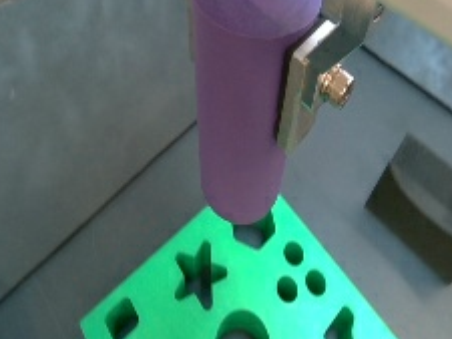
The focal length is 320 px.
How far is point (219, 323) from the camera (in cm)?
29.9
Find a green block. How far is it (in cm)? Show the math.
Position in the image: (155, 337)
Edge pixels: (101, 301), (366, 301)
Size in the image = 366 - 101 = 265 px
Actual size ≈ 26.2 cm
Depth = focal length × actual size / size in the image = 320 × 26.2 / 265 = 31.6 cm
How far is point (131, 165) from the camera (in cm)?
42.5
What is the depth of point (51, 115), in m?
0.36
